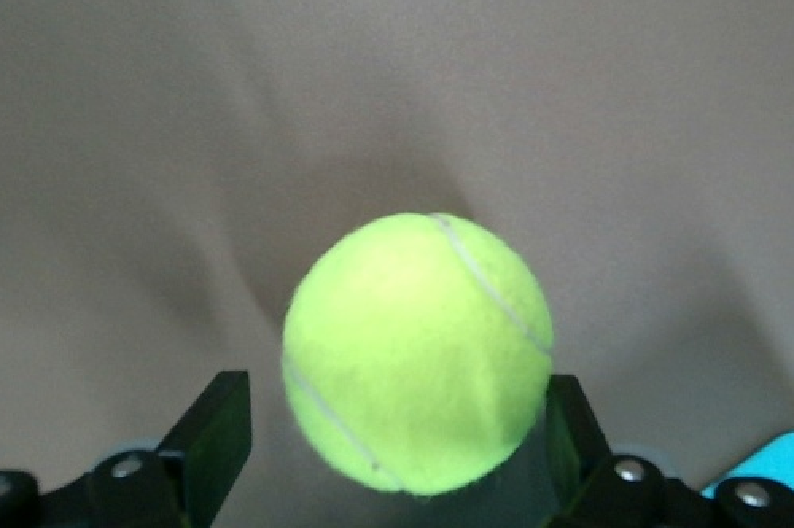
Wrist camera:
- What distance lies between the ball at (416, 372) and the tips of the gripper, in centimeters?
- 4.2 cm
